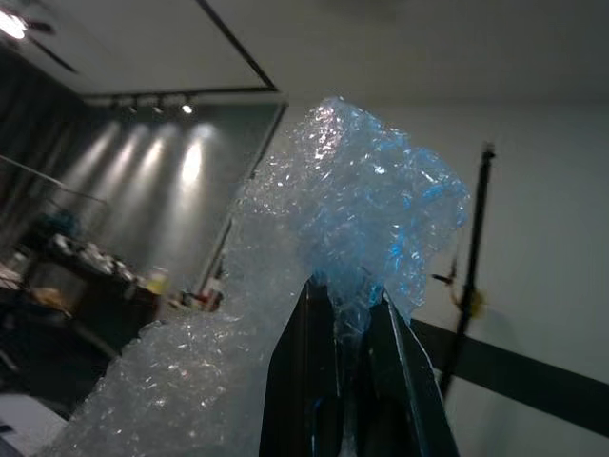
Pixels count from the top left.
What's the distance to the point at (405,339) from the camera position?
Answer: 7.7 cm
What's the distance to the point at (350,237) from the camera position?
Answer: 10.2 cm
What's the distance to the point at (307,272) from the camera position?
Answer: 10.4 cm
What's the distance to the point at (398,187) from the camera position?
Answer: 11.5 cm
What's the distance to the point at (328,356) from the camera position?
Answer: 7.2 cm
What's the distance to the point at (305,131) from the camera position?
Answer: 13.4 cm
